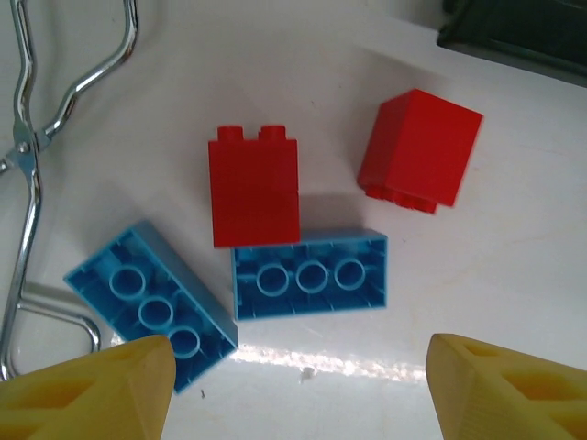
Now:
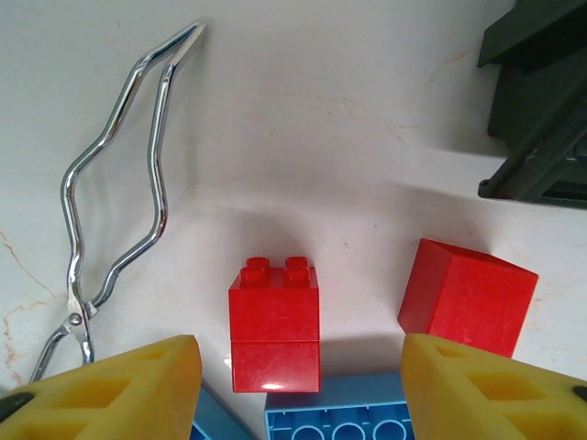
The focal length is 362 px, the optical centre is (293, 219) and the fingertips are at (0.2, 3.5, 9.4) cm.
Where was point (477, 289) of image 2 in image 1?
[432, 131]
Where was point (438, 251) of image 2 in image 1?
[399, 101]
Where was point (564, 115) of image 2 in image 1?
out of view
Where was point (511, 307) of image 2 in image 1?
[458, 146]
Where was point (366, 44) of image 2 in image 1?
out of view
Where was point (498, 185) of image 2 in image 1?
[455, 23]
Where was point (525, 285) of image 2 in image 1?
[471, 124]
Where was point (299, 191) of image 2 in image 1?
[270, 45]
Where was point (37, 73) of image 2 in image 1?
out of view
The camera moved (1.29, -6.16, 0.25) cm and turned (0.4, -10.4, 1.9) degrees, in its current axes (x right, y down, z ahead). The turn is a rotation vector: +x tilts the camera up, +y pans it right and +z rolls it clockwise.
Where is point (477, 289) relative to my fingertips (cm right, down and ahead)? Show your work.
In image 1: (432, 131)
Lens distortion: small
Corrected for the turn = (432, 131) rotated by (-0.4, 10.4, -1.9) degrees = (510, 120)
Shift in y = 120 − 289 = -169 px
Pixels from centre = 120 − 219 = -99 px
Depth = (focal length × move down − pixels from centre × move ahead) / shift = (362 × (-6.16) − (-99) × 0.25) / (-169) = (-2229.92 − (-24.75)) / (-169) = -2205.17 / (-169) = 13.0 cm
Right of the camera = (x − centre x) × depth / focal length = (477 − 293) × 13.0 / 362 = 6.6 cm
Down from the camera = (y − centre y) × depth / focal length = (289 − 219) × 13.0 / 362 = 2.5 cm
Offset = (right, down, depth) − fingertips = (6.6, 2.5, 13.0) − (0.2, 3.5, 9.4) = (6.4, -1.0, 3.6) cm
Between the fingers? no
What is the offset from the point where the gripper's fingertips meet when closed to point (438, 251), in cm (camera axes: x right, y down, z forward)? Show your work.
In image 1: (399, 101)
Lens distortion: small
Corrected for the turn = (399, 101) rotated by (-0.4, 10.4, -1.9) degrees = (470, 90)
Shift in y = 90 − 251 = -161 px
Pixels from centre = 90 − 219 = -129 px
Depth = (focal length × move down − pixels from centre × move ahead) / shift = (362 × (-6.16) − (-129) × 0.25) / (-161) = (-2229.92 − (-32.25)) / (-161) = -2197.67 / (-161) = 13.7 cm
Right of the camera = (x − centre x) × depth / focal length = (438 − 293) × 13.7 / 362 = 5.5 cm
Down from the camera = (y − centre y) × depth / focal length = (251 − 219) × 13.7 / 362 = 1.2 cm
Offset = (right, down, depth) − fingertips = (5.5, 1.2, 13.7) − (0.2, 3.5, 9.4) = (5.3, -2.3, 4.3) cm
Between the fingers? no
